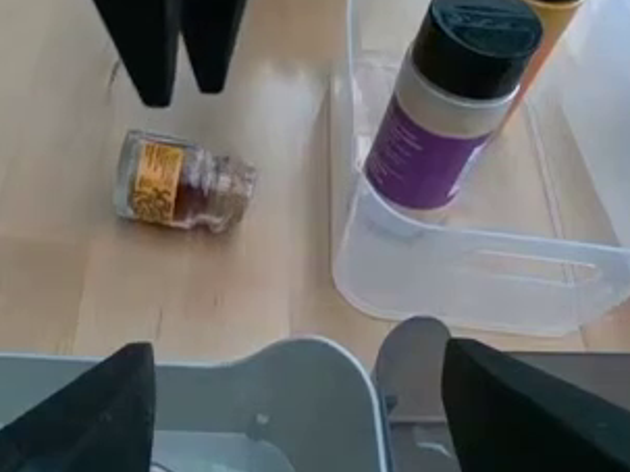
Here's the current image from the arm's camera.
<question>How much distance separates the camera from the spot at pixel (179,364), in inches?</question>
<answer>Roughly 9.1 inches from the viewpoint.</answer>
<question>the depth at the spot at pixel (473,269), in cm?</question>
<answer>Roughly 29.6 centimetres from the viewpoint.</answer>
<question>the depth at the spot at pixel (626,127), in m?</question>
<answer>0.383 metres, roughly.</answer>
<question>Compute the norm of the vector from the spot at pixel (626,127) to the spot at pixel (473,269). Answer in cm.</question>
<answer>About 14.8 centimetres apart.</answer>
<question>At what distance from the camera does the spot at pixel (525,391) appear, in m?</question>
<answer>About 0.087 metres from the camera.</answer>
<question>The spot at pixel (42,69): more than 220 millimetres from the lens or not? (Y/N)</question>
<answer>Y.</answer>
